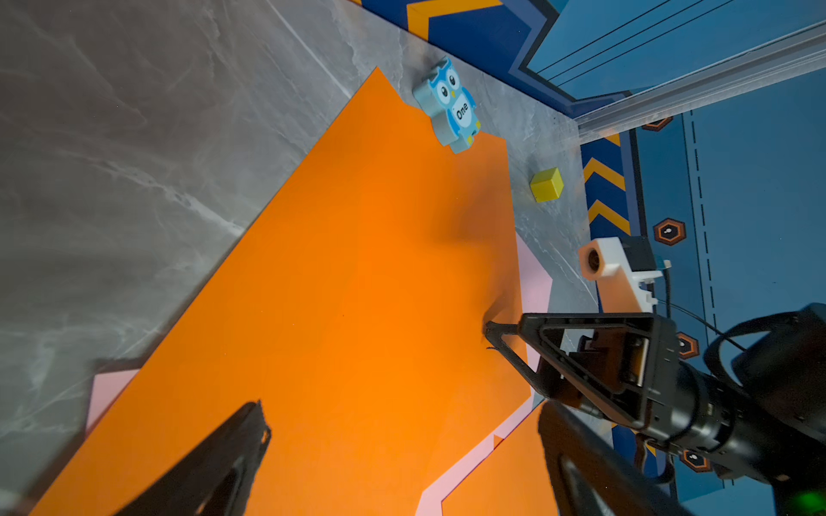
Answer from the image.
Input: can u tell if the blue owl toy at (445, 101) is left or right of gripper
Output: Right.
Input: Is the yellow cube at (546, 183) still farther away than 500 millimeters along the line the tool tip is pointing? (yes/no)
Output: No.
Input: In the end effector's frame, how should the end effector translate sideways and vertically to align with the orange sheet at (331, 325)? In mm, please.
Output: 47 millimeters to the left; 36 millimeters down.
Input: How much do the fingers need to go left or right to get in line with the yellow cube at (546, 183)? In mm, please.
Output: 188 millimeters to the right.
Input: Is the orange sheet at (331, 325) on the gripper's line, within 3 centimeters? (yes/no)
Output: No.
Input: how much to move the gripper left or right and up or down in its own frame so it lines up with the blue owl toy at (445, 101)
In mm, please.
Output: 37 millimeters to the right; 85 millimeters up.
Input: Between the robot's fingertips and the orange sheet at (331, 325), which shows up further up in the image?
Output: The orange sheet at (331, 325).
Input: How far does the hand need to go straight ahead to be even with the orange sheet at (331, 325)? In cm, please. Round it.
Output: 9 centimeters.
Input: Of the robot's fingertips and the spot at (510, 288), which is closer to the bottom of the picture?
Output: The robot's fingertips.
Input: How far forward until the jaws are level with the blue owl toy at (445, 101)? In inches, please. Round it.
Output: 9 inches.
